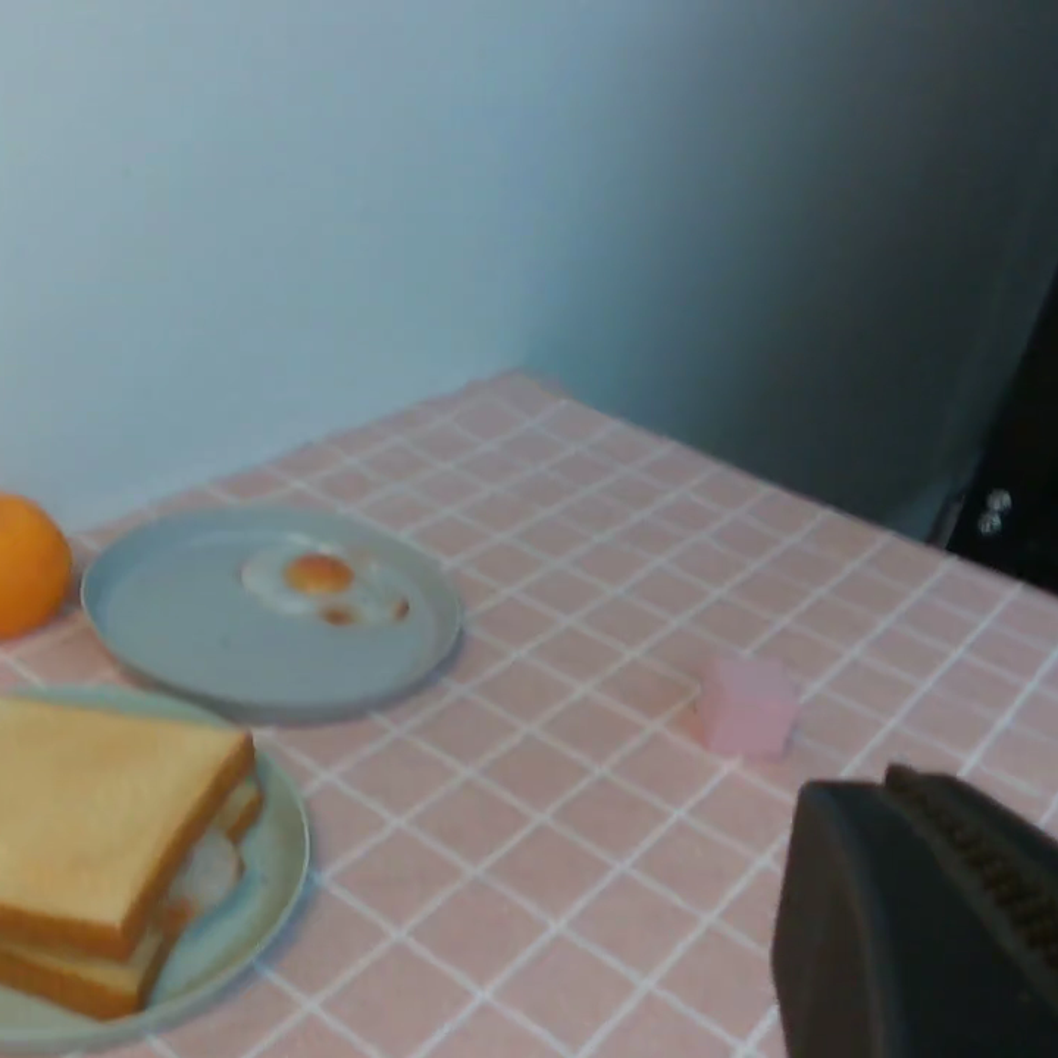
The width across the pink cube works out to 4.3 cm.
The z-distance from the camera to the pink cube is 60.0 cm.
